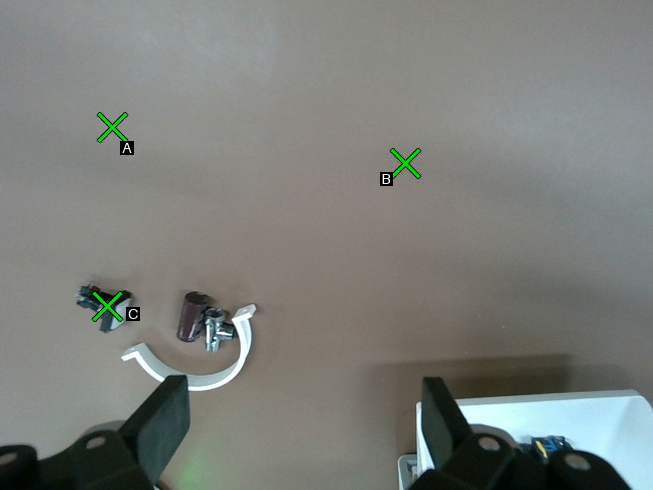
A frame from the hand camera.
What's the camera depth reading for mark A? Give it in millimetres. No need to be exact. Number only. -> 442
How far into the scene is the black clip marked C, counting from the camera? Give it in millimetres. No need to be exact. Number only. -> 495
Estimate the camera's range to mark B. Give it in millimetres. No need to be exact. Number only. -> 444
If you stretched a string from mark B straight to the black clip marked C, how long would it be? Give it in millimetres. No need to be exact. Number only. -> 405
